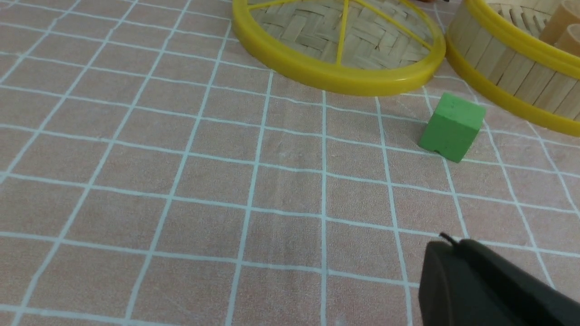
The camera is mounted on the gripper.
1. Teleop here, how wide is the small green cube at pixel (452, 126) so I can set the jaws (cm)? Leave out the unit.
3.5
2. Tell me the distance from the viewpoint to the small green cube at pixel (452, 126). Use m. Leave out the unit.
0.305
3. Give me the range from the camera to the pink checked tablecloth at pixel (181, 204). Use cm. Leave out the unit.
24.7
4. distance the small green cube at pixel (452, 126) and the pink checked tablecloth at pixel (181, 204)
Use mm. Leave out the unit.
201
